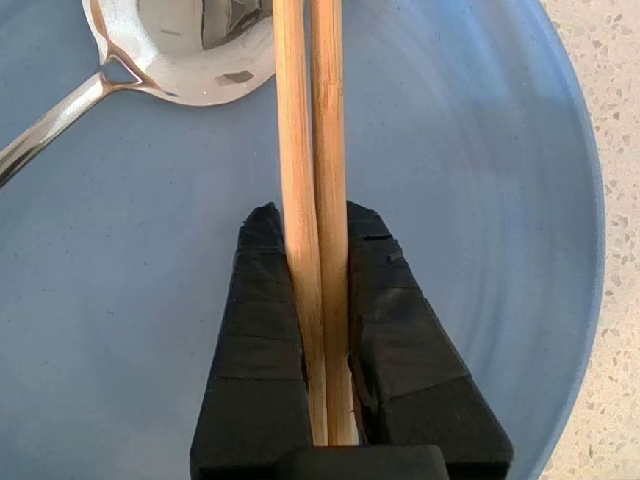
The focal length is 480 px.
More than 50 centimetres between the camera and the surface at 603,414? No
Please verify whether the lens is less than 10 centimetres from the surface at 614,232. No
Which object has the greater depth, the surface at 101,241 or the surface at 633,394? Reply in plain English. The farther one is the surface at 633,394.
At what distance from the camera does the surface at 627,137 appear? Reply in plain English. About 19 centimetres from the camera.
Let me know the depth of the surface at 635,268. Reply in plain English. About 20 centimetres.
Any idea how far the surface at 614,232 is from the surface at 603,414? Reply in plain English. I get 7 centimetres.
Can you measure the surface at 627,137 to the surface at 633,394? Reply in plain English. Roughly 10 centimetres in a straight line.
